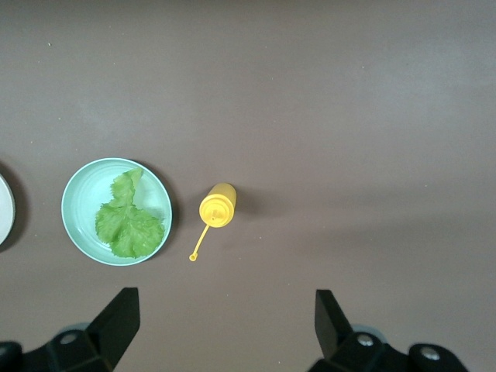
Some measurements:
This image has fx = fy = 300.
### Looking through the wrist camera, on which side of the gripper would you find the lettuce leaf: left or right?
Left.

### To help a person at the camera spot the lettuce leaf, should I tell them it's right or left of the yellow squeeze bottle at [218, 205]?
Left.

